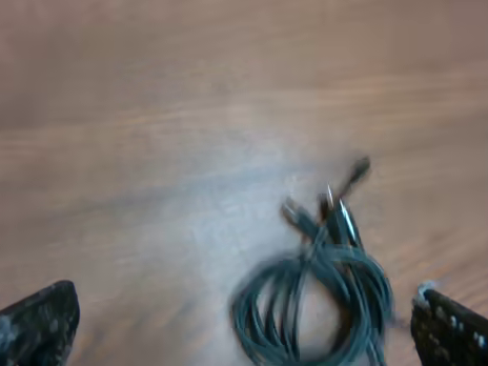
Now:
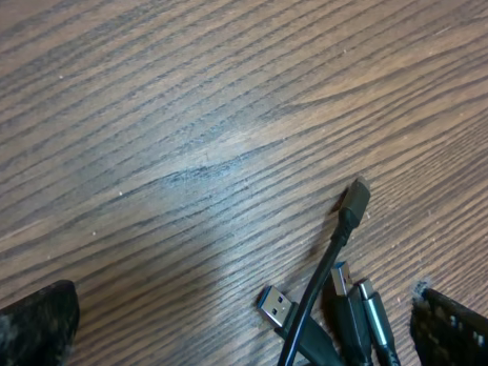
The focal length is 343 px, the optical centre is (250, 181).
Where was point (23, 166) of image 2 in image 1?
[196, 79]
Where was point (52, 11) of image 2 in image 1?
[223, 19]
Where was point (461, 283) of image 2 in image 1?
[399, 198]
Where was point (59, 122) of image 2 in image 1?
[215, 65]
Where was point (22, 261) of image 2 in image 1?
[186, 116]
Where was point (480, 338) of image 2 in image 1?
on the gripper
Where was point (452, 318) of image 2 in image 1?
on the gripper
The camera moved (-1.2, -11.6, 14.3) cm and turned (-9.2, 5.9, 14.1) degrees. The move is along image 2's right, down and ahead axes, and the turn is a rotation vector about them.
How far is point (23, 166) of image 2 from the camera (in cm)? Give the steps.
Same point in image 1: (196, 79)
Lens distortion: small
With the camera's turn undone = (196, 79) rotated by (9.2, -5.9, -14.1) degrees = (122, 35)
Parallax in y = 35 - 166 = -131 px
Pixels from centre = 35 - 181 = -146 px
Depth = (focal length * move down - pixels from centre * move ahead) / parallax = (343 * (-11.6) - (-146) * 14.3) / (-131) = (-3978.8 - (-2087.8)) / (-131) = -1891 / (-131) = 14.4 cm
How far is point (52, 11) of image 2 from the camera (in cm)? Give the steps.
Same point in image 1: (223, 19)
Lens distortion: small
With the camera's turn undone = (223, 19) rotated by (9.2, -5.9, -14.1) degrees = (132, -40)
Parallax in x = 132 - 52 = 80 px
Pixels from centre = 132 - 250 = -118 px
Depth = (focal length * move right - pixels from centre * move ahead) / parallax = (343 * (-1.2) - (-118) * 14.3) / 80 = (-411.6 - (-1687.4)) / 80 = 1275.8 / 80 = 15.9 cm
